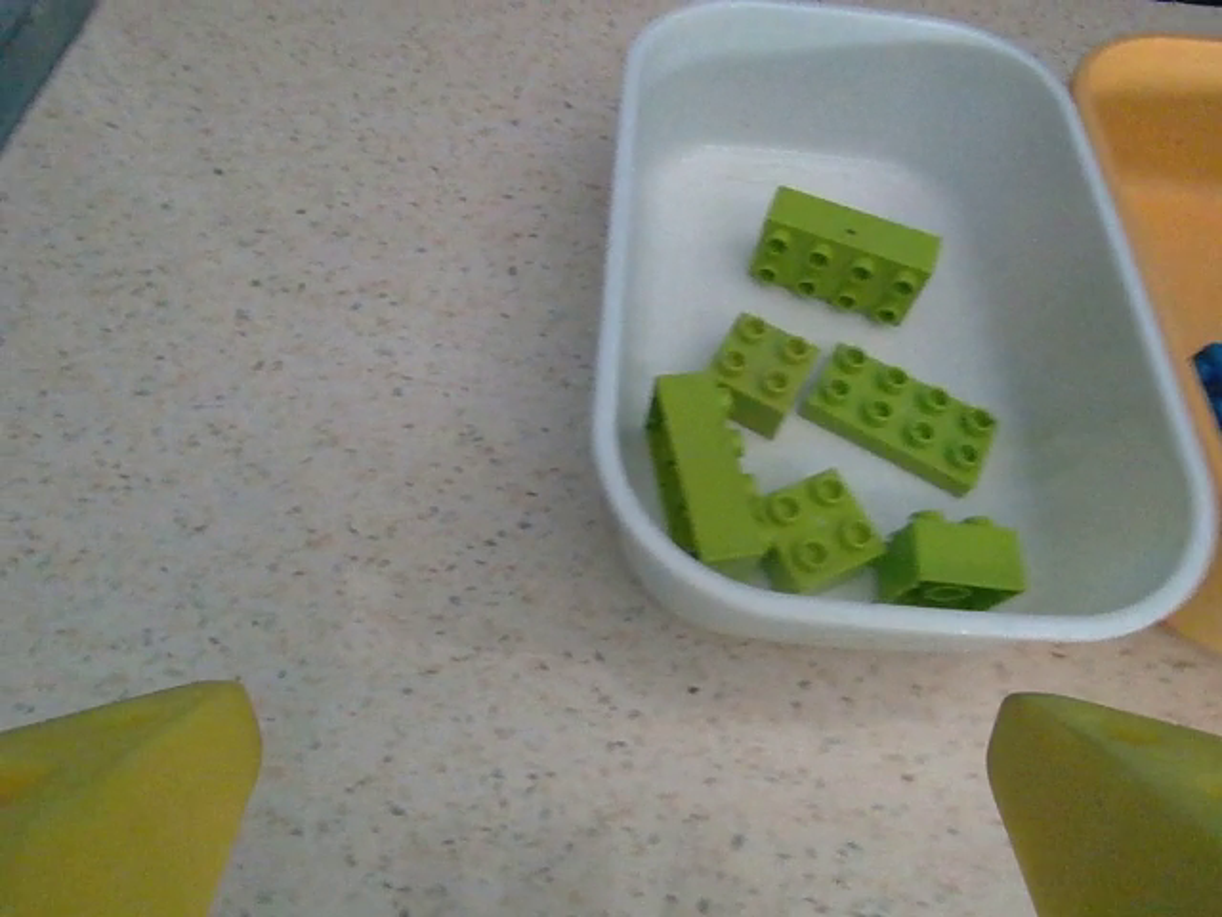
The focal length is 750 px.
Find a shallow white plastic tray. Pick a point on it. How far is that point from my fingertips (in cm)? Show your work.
Where the fingertips would meet: at (621, 730), depth ≈ 9.3 cm
Shallow white plastic tray: at (909, 119), depth ≈ 30.9 cm
Ahead = object depth - fingertip depth = 30.9 - 9.3 = 21.6 cm
Right of the fingertips ≈ 12.4 cm
Down from the fingertips ≈ -17.6 cm
Straight-line distance = √(ahead² + right² + down²) = √(21.6² + 12.4² + (-17.6)²) = 30.5 cm
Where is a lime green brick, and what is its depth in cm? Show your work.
Location: (833, 253)
Opposite edges: (760, 231), (924, 284)
Size in pixels = √((924 - 760)² + (284 - 231)²) = 172 px
True size ≈ 6.2 cm
Distance from the camera = focal length × true size / size in pixels = 750 × 6.2 / 172 = 27.0 cm
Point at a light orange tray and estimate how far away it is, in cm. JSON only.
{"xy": [1148, 90], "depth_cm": 29.7}
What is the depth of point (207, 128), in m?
0.326
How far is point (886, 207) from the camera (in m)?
0.316
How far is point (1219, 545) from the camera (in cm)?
19.6
